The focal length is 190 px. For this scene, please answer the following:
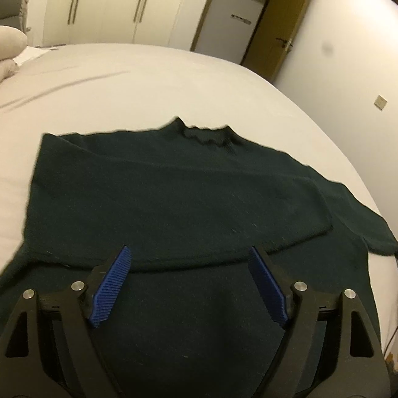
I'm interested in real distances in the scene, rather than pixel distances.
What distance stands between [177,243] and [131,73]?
55.4cm

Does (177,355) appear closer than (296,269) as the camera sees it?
Yes

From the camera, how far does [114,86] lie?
0.392m

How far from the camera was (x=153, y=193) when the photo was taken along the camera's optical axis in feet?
0.708

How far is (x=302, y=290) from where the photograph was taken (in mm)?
71

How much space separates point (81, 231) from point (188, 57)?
0.987 meters

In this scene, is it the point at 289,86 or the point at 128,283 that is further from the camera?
the point at 289,86

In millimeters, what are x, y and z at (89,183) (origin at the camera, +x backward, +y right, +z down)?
(-196, -127, -18)

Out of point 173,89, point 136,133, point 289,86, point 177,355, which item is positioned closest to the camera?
point 177,355

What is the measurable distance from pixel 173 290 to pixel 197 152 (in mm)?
202

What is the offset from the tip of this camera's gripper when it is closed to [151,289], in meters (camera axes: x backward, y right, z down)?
(-0.024, -0.036, 0.046)

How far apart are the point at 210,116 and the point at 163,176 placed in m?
0.229

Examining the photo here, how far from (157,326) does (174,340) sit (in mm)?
20

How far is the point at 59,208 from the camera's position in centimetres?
16.5

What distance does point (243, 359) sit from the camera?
0.127 meters

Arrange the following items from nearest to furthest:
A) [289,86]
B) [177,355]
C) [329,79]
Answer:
[177,355] → [329,79] → [289,86]

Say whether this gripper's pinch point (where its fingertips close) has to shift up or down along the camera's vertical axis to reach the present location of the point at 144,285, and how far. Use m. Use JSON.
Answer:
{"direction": "down", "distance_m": 0.043}

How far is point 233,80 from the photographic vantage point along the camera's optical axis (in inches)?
26.36

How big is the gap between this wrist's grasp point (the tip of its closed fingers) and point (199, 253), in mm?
61

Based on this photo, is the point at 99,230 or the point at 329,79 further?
the point at 329,79

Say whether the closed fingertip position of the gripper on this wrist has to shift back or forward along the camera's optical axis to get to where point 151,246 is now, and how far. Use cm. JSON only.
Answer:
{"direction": "forward", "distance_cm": 4.7}

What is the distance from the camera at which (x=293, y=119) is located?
576mm

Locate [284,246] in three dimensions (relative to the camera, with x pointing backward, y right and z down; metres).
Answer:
(-0.224, 0.111, 0.061)

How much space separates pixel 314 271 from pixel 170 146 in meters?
0.276

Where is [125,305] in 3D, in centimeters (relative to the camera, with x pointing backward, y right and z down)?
(-13.7, -6.3, 9.3)

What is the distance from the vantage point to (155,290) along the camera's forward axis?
0.155 meters

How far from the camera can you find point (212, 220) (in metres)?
0.216
